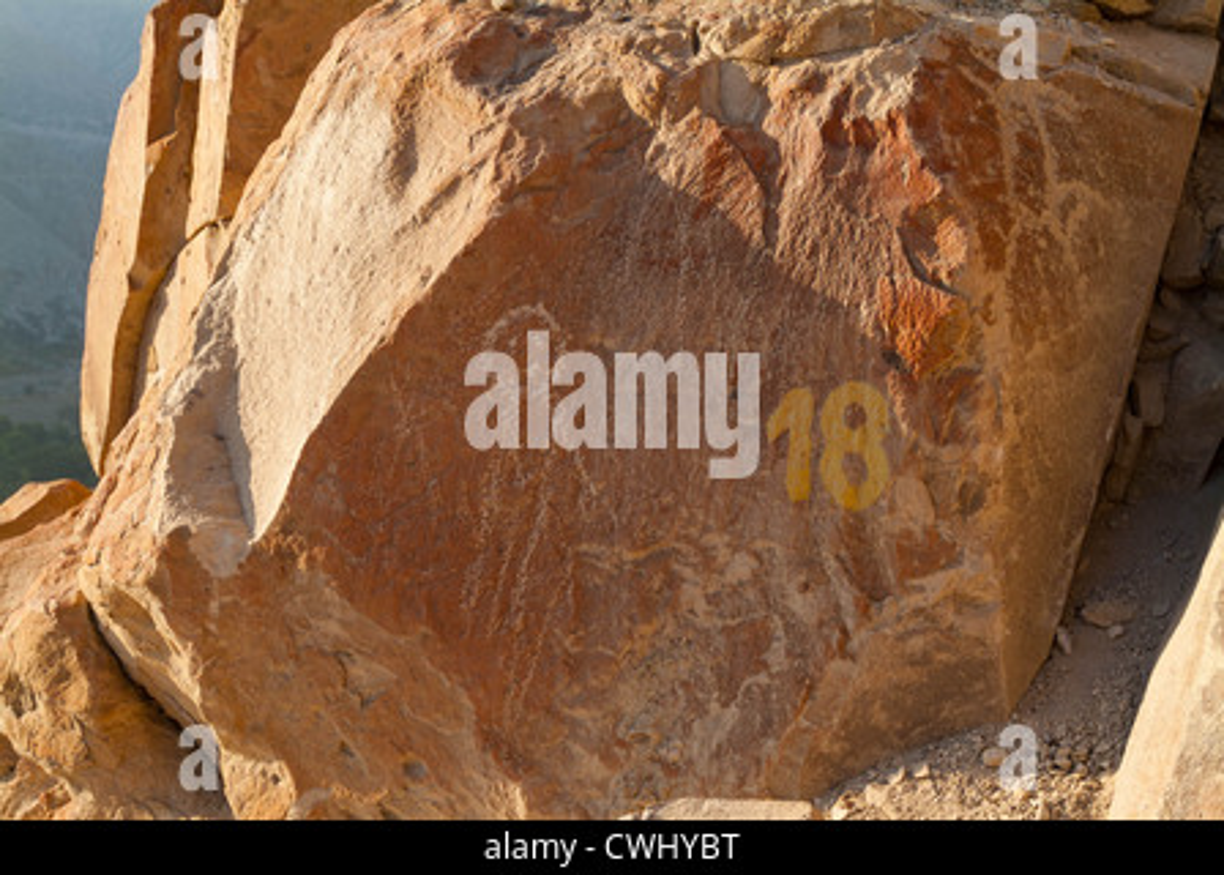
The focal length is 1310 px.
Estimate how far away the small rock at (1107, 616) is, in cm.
313.1
